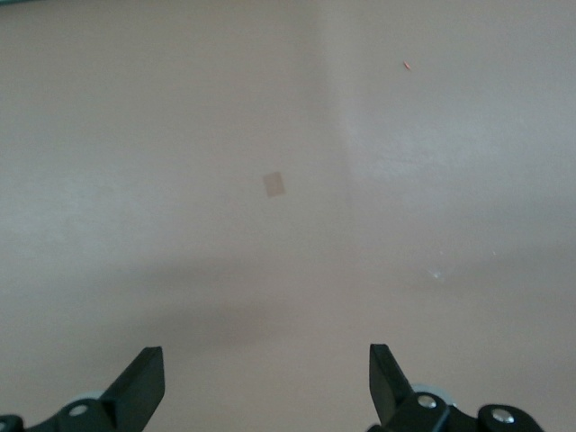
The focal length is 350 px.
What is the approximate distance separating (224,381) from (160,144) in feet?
1.070

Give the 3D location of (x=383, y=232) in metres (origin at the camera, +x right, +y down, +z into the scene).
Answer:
(0.122, 0.017, 0.457)

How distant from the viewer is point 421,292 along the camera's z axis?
0.460 metres

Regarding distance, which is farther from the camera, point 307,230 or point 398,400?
point 307,230

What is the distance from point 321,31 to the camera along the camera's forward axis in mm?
448

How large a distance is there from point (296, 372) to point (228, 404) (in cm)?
10.3

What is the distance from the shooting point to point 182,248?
1.512ft

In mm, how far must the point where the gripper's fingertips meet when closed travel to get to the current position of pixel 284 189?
309

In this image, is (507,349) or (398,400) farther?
(507,349)

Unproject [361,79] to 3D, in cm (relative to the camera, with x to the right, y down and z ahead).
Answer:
(9.1, -18.2, 45.0)

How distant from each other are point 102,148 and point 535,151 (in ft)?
1.865

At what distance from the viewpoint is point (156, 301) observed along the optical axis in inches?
18.25

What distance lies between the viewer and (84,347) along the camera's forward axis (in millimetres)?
467

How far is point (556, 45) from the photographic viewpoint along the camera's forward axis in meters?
0.446

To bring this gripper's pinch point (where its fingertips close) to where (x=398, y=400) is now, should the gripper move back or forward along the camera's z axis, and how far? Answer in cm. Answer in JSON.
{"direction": "back", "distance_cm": 5.1}

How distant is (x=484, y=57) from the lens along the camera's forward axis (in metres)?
0.447

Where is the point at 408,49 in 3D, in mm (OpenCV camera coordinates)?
(152, -221, 448)

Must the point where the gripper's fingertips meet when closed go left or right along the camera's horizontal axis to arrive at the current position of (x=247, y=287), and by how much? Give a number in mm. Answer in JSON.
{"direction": "left", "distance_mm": 46}

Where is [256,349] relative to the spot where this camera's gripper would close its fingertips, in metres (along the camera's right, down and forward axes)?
(-0.036, 0.111, 0.300)

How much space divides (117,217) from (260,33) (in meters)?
0.305

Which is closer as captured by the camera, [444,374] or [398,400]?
[398,400]

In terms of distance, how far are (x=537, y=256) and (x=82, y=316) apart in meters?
0.612

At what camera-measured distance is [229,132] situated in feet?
1.490

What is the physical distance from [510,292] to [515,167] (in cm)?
16.4

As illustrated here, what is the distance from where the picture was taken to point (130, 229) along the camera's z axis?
0.460 m
